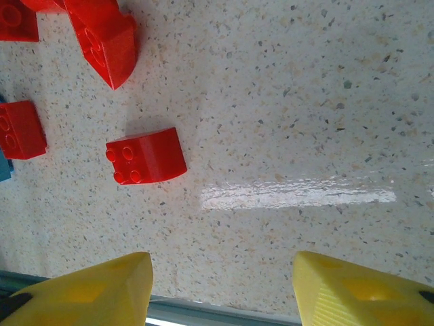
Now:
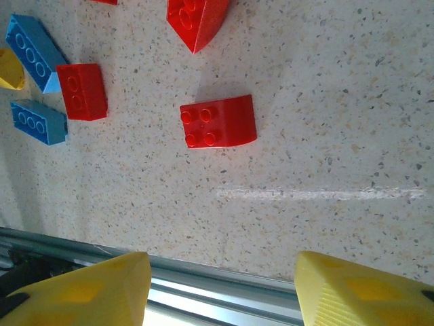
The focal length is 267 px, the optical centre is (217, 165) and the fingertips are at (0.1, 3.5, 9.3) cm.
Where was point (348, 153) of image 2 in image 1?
[273, 183]
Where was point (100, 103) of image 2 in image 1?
[37, 140]
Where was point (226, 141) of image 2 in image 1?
[153, 177]
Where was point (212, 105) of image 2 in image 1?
[133, 142]
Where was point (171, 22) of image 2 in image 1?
[88, 59]
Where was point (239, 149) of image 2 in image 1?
[173, 182]
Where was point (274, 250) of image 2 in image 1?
[221, 280]
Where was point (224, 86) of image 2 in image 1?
[149, 120]
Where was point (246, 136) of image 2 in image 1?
[175, 170]
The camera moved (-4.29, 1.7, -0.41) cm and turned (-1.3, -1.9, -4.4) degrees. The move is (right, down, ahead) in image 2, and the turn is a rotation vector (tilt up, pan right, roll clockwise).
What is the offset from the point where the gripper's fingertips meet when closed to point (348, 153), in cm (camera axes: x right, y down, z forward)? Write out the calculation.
Match in image 1: (273, 183)
Lens distortion: small
Corrected for the turn = (273, 183) rotated by (1.3, 1.9, 4.4) degrees = (281, 182)
Disparity in x = 281 − 348 = -67 px
Pixels from centre = 281 − 217 = 64 px
Depth = (focal length × move right − pixels from centre × move ahead) / disparity = (267 × (-4.29) − 64 × (-0.41)) / (-67) = (-1145.43 − (-26.24)) / (-67) = -1119.19 / (-67) = 16.7 cm
Right of the camera = (x − centre x) × depth / focal length = (348 − 217) × 16.7 / 267 = 8.2 cm
Down from the camera = (y − centre y) × depth / focal length = (153 − 165) × 16.7 / 267 = -0.8 cm
Offset = (right, down, depth) − fingertips = (8.2, -0.8, 16.7) − (0.1, 3.5, 9.3) = (8.1, -4.3, 7.4) cm
If I closed now, would that point be between the fingertips? no
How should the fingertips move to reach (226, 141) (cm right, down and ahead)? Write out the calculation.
Match in image 1: (153, 177)
Lens distortion: small
Corrected for the turn = (153, 177) rotated by (1.3, 1.9, 4.4) degrees = (162, 166)
Disparity in x = 162 − 226 = -64 px
Pixels from centre = 162 − 217 = -55 px
Depth = (focal length × move right − pixels from centre × move ahead) / disparity = (267 × (-4.29) − (-55) × (-0.41)) / (-64) = (-1145.43 − 22.55) / (-64) = -1167.98 / (-64) = 18.2 cm
Right of the camera = (x − centre x) × depth / focal length = (226 − 217) × 18.2 / 267 = 0.6 cm
Down from the camera = (y − centre y) × depth / focal length = (141 − 165) × 18.2 / 267 = -1.6 cm
Offset = (right, down, depth) − fingertips = (0.6, -1.6, 18.2) − (0.1, 3.5, 9.3) = (0.5, -5.1, 8.9) cm
If I closed now, would that point be between the fingertips? no
